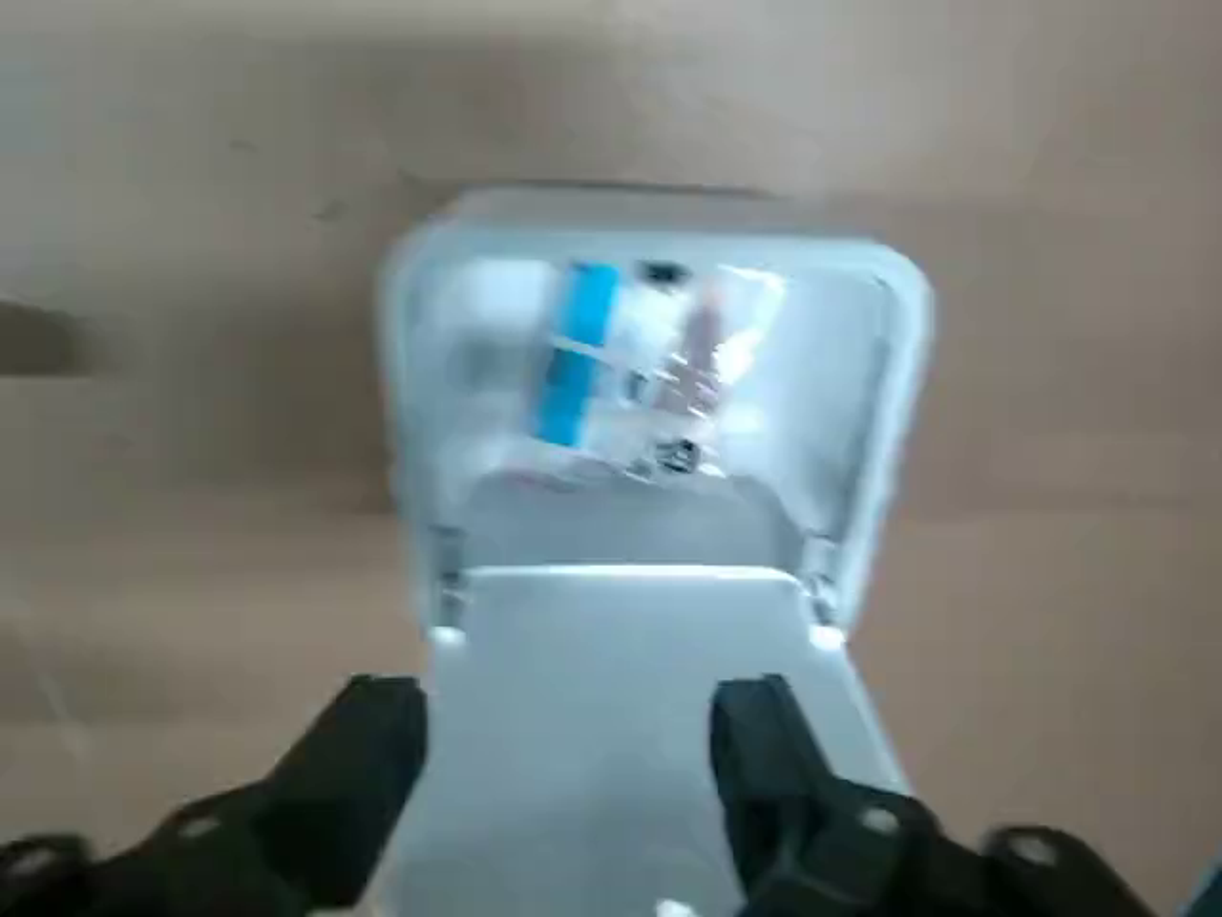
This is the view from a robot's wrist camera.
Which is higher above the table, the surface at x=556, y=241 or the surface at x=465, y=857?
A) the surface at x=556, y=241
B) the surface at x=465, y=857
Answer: B)
